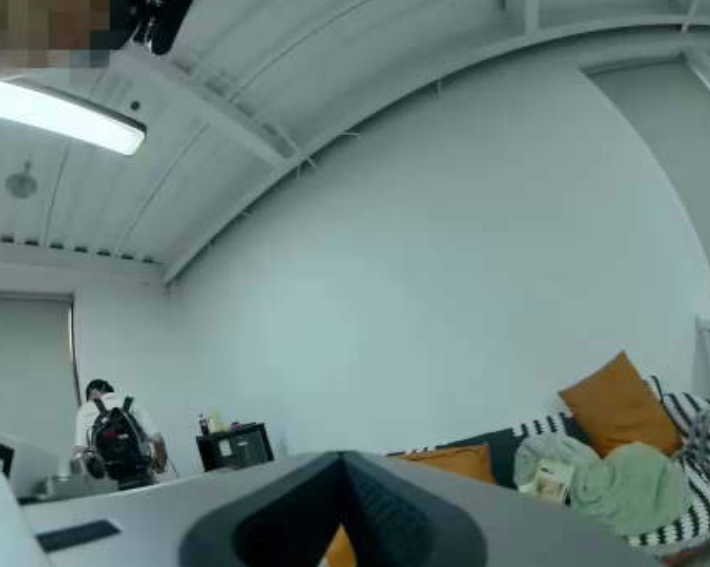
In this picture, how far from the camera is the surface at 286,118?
Approx. 5.3 ft.
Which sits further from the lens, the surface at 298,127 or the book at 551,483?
The surface at 298,127.
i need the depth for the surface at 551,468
Approx. 2.2 ft.
